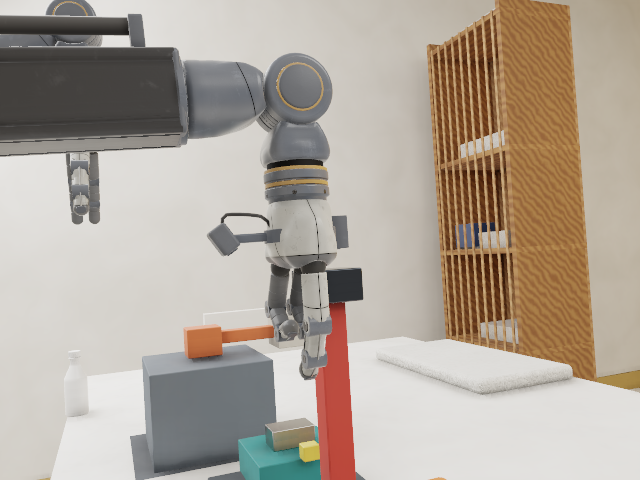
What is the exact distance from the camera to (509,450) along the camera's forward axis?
0.856 m

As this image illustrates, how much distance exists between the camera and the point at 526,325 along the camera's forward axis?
8.692 feet

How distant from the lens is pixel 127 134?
0.435m

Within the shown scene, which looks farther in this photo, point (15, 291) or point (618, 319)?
point (618, 319)

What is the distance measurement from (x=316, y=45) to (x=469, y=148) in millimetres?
1069

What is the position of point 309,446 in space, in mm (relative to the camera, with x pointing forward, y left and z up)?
(688, 13, -257)

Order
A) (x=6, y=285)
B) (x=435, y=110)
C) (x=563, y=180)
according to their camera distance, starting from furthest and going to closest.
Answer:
(x=435, y=110) > (x=563, y=180) > (x=6, y=285)

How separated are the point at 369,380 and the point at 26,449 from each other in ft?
6.689

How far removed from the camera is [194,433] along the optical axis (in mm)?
875

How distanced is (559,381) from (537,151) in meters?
1.734

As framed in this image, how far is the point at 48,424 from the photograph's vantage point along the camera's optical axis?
2.635 m

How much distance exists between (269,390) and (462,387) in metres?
0.512

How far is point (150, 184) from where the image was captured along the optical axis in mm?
2853

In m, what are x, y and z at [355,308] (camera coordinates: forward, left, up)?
(3.234, -0.208, -0.401)

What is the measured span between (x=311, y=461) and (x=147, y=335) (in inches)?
90.27

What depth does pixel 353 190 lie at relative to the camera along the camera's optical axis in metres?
3.265

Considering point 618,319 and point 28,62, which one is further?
point 618,319

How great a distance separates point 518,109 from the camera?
2.692 m

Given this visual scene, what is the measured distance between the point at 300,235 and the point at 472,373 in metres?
0.899

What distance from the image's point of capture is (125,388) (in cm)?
145.3

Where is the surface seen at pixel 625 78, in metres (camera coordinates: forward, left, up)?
(4.102, -2.269, 1.199)

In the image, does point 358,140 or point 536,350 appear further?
point 358,140

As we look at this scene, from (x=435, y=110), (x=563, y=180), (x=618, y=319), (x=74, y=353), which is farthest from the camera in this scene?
(x=618, y=319)
